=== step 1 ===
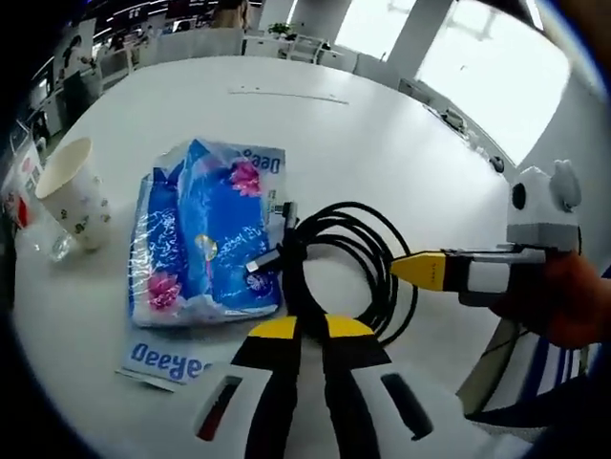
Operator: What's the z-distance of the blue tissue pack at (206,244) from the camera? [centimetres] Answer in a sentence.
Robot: The depth is 11.7 cm.
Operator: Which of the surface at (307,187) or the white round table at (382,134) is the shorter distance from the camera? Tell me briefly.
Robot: The surface at (307,187), by the look of it.
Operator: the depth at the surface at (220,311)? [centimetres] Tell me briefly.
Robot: Close to 9.2 cm.
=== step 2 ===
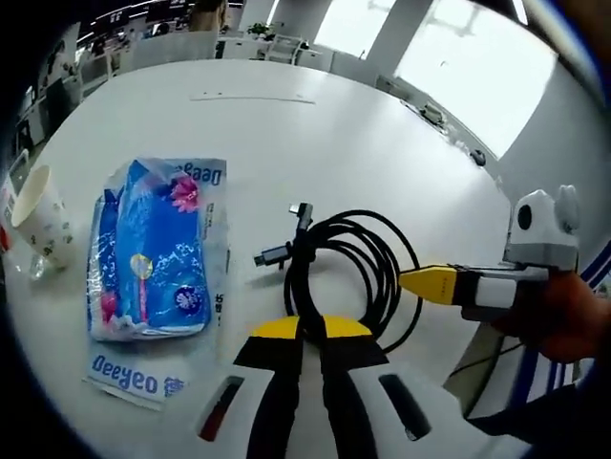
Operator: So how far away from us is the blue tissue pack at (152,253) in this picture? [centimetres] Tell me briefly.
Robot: Somewhere near 11.0 cm.
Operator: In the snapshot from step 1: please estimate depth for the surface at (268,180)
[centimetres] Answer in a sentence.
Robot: Its depth is about 18.2 cm.
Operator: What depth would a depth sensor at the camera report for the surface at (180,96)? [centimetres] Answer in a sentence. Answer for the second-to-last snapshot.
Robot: It's roughly 28.0 cm from the lens.
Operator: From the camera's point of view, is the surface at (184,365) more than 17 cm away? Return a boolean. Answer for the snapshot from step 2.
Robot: false
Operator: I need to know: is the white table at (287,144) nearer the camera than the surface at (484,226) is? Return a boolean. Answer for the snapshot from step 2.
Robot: true
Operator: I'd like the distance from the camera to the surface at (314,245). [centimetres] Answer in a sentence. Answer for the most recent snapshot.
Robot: Its depth is about 14.8 cm.
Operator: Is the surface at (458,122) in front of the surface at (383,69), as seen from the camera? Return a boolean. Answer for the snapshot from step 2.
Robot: true
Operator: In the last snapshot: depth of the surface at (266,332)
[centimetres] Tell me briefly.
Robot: Around 8.6 cm.
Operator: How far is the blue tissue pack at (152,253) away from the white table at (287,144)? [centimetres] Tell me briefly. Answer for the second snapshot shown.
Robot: About 23.3 cm apart.
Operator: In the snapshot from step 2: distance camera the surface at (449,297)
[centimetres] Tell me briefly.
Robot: Close to 11.5 cm.
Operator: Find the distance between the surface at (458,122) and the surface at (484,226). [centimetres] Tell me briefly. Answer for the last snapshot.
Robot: Close to 206.9 cm.
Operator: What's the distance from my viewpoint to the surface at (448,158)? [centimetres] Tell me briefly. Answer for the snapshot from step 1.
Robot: Estimated at 47.9 cm.
